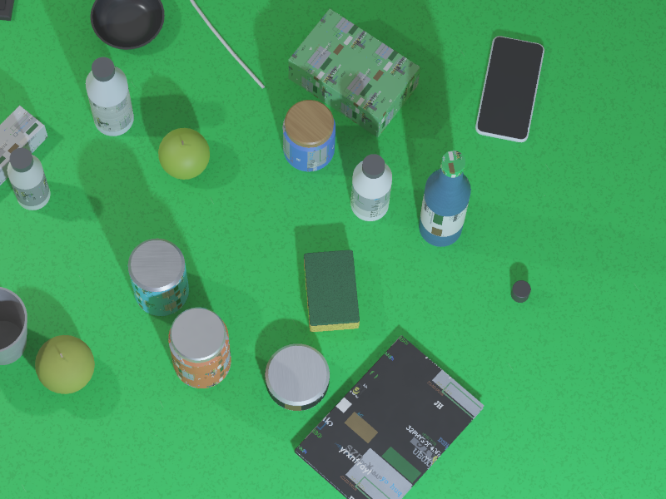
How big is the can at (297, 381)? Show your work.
Physical size ≈ 8.9 cm
Opposite edges: (297, 343), (297, 410)
Apparent size = 410 - 343 = 67 px
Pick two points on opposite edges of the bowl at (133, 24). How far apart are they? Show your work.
Physical size ≈ 10.0 cm
Opposite edges: (91, 24), (162, 24)
Apparent size = 162 - 91 = 71 px
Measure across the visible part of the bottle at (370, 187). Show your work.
Physical size ≈ 5.1 cm
Opposite edges: (352, 186), (390, 189)
Apparent size = sqrt((390 - 352)^2 + (189 - 186)^2) = 38 px
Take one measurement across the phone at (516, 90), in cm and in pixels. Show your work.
Physical size ≈ 7.4 cm
Opposite edges: (484, 84), (535, 94)
Apparent size = sqrt((535 - 484)^2 + (94 - 84)^2) = 52 px
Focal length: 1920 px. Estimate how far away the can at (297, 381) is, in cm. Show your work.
Depth = focal length * physical size / apparent size = 1920 * 8.9 / 67 = 255.0 cm
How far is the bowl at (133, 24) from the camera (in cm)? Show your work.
Depth = focal length * physical size / apparent size = 1920 * 10.0 / 71 = 270.4 cm
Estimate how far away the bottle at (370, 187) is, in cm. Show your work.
Depth = focal length * physical size / apparent size = 1920 * 5.1 / 38 = 257.7 cm
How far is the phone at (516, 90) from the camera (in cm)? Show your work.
Depth = focal length * physical size / apparent size = 1920 * 7.4 / 52 = 273.2 cm
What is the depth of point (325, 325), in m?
2.559
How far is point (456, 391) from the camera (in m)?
2.542
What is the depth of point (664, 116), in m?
2.701
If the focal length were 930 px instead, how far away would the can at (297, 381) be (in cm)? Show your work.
Depth = focal length * physical size / apparent size = 930 * 8.9 / 67 = 123.5 cm
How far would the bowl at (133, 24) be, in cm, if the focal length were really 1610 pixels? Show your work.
Depth = focal length * physical size / apparent size = 1610 * 10.0 / 71 = 226.8 cm
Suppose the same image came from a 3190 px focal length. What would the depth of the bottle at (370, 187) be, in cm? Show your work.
Depth = focal length * physical size / apparent size = 3190 * 5.1 / 38 = 428.1 cm
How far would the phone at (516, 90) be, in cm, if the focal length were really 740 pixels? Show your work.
Depth = focal length * physical size / apparent size = 740 * 7.4 / 52 = 105.3 cm
